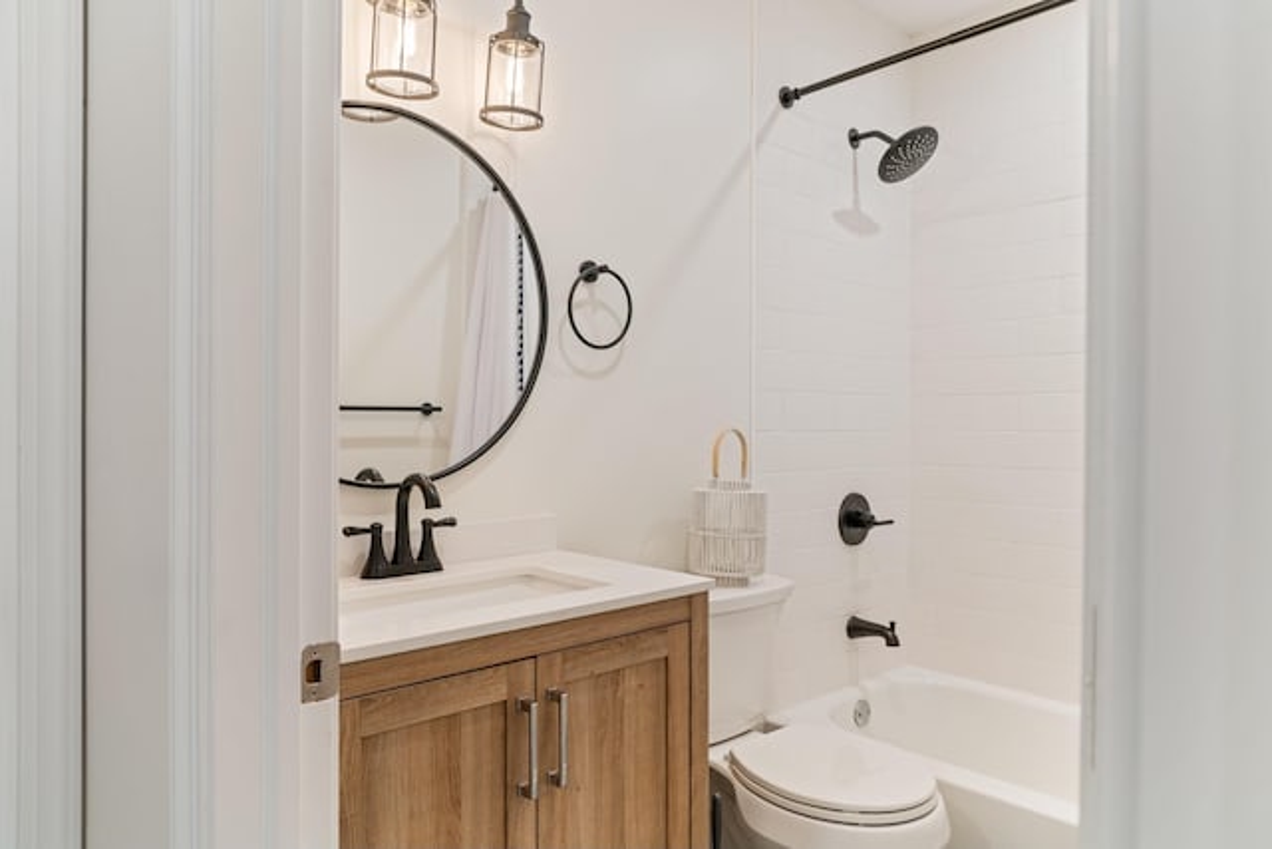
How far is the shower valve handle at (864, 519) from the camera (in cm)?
268.9
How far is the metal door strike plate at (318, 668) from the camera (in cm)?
80.2
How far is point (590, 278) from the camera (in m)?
2.01
